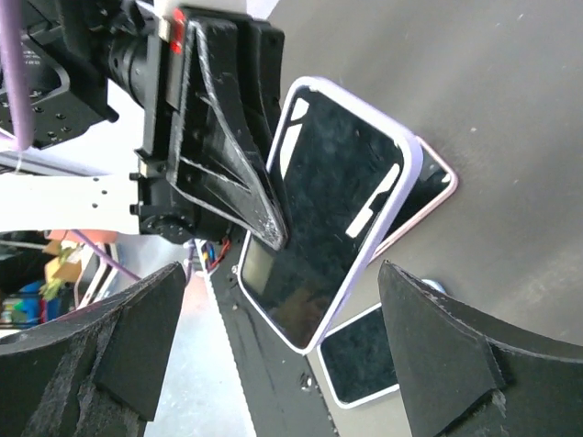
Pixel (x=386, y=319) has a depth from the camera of 5.5 in.
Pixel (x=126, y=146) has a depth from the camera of 29.7 in.
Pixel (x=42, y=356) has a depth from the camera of 2.5 in.
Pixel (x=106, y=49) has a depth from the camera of 9.2 in.
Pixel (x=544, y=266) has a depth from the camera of 10.9 in.
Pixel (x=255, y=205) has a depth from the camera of 8.0 in.
